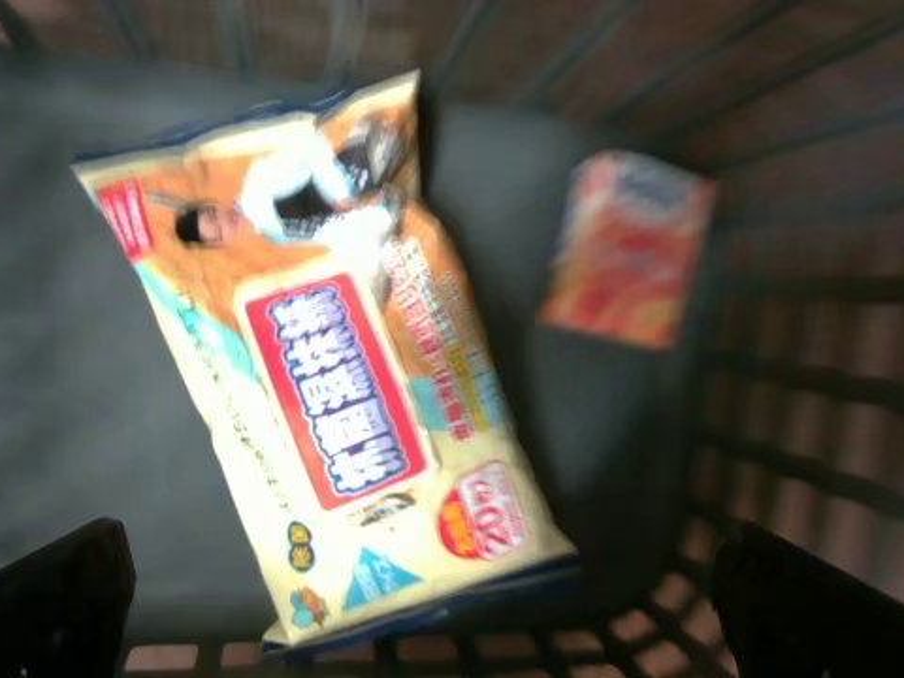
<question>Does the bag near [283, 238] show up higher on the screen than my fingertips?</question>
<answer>Yes.</answer>
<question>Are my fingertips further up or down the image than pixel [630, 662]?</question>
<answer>Up.</answer>
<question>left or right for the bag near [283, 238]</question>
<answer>Left.</answer>
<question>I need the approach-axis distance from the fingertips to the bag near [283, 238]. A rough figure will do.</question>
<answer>15 centimeters.</answer>
